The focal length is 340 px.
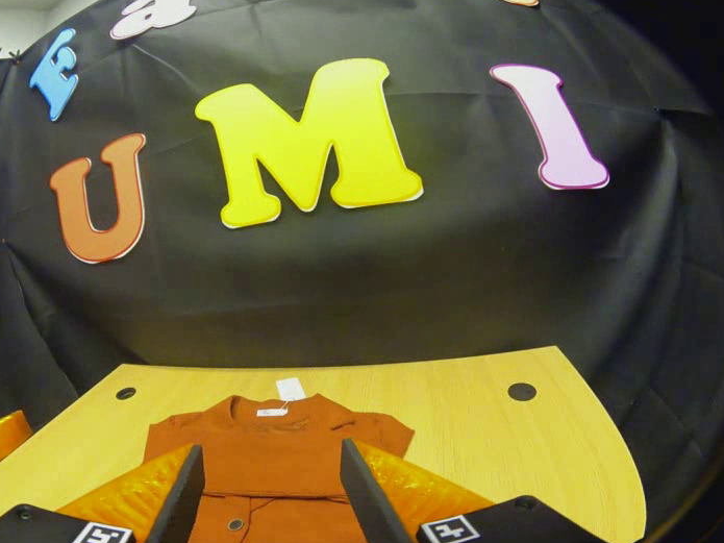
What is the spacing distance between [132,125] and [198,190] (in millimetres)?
243

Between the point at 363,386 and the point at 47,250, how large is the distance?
0.866 meters

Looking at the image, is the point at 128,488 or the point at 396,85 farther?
the point at 396,85

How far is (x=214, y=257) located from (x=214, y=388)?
1.033ft

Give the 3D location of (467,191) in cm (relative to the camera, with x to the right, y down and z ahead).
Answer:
(19.6, -16.3, 57.1)

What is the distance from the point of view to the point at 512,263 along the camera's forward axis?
60.5 centimetres

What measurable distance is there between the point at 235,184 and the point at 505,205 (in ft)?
1.650

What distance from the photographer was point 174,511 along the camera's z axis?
69mm

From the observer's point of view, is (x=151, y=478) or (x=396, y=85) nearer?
(x=151, y=478)

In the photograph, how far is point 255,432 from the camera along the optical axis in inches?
17.96

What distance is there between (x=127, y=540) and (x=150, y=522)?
1.7cm

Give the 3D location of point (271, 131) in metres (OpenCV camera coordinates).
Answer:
(-0.148, -0.297, 0.557)

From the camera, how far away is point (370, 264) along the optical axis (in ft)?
2.001

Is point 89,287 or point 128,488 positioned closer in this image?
point 128,488

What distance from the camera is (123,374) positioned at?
0.661m

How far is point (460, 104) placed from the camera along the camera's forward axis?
541 mm

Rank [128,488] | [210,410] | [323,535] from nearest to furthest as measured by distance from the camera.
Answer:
[128,488]
[323,535]
[210,410]

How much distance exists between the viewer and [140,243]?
23.36 inches

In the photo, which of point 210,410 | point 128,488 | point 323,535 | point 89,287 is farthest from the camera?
point 89,287

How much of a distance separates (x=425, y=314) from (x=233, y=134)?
1.745 ft

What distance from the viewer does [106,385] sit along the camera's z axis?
0.606 meters

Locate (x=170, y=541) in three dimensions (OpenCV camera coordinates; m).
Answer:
(-0.051, 0.094, 0.057)

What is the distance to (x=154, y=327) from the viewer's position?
2.147ft
